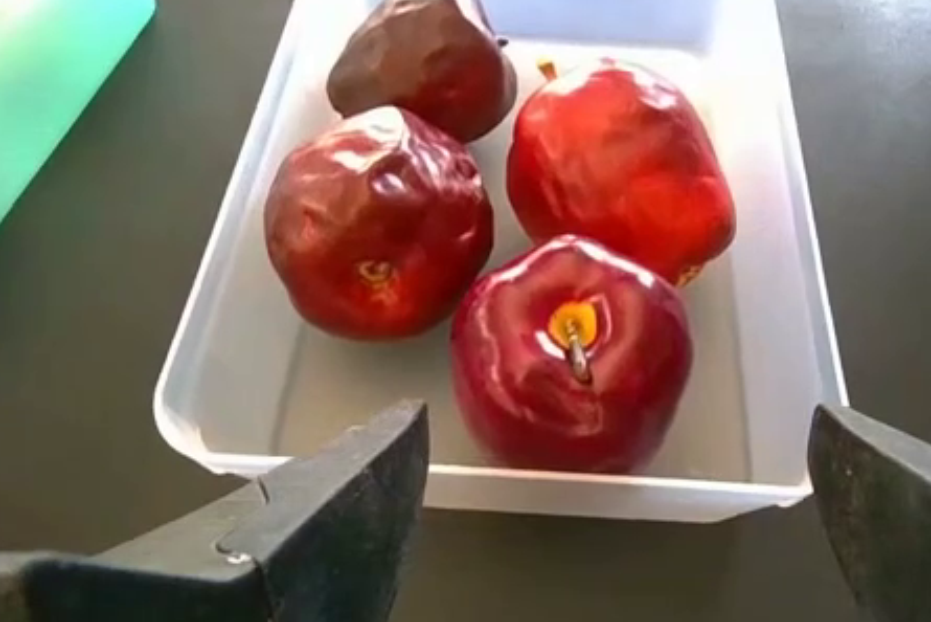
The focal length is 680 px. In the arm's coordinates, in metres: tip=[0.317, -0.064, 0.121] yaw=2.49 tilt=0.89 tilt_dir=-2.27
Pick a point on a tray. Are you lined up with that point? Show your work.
Tray: at (496, 486)
Spot straight below the gripper: (556, 584)
Offset right in the picture ≈ -0.020 m
Offset up in the picture ≈ 0.019 m
Picture right, in the arm's axes = (cos(yaw), sin(yaw)) = (cos(2.49), sin(2.49)) = (-0.795, 0.606)
Picture up, in the arm's axes = (-sin(yaw), cos(yaw)) = (-0.606, -0.795)
Move = offset right * picture right + offset up * picture up = -0.020 * (-0.795, 0.606) + 0.019 * (-0.606, -0.795) = (0.004, -0.027) m
New position = tip + move = (0.317, -0.064) + (0.004, -0.027) = (0.321, -0.091) m
Distance to move = sqrt(0.004^2 + (-0.027)^2) = 0.027 m
Lined up (within 0.02 m)? 0.027 >= 0.02, so no
